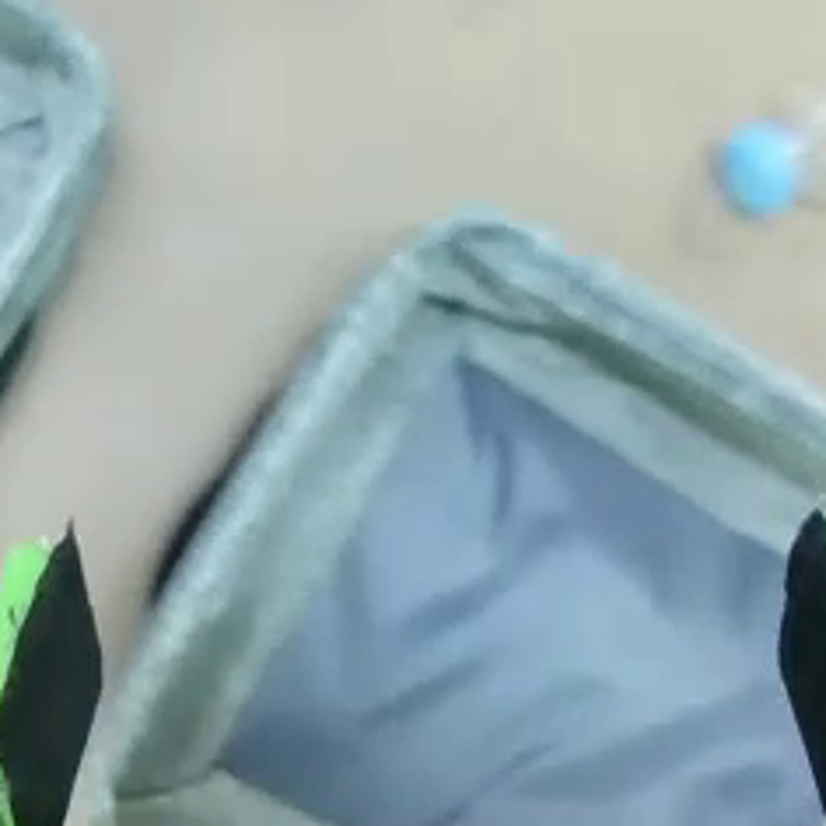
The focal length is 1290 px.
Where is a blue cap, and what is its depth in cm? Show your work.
Location: (764, 162)
Edge pixels: (761, 120), (761, 215)
Apparent size = 215 - 120 = 95 px
Actual size ≈ 3.4 cm
Depth = focal length * actual size / apparent size = 1290 * 3.4 / 95 = 46.2 cm
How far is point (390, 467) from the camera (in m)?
0.414
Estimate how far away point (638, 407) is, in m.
0.428
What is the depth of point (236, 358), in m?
0.420
